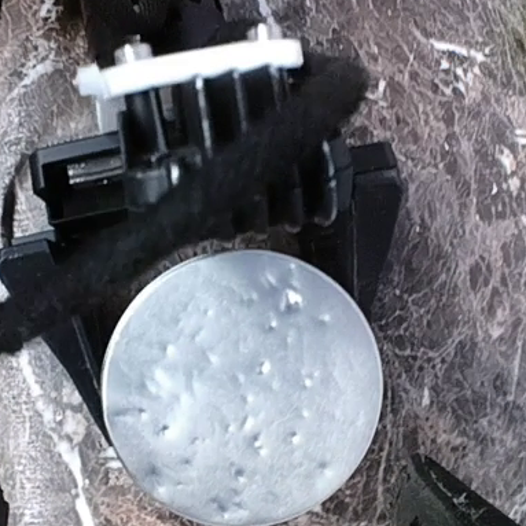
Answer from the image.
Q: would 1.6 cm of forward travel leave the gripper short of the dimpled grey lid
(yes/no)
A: Yes
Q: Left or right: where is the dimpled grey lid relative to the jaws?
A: Right, judging by the image.
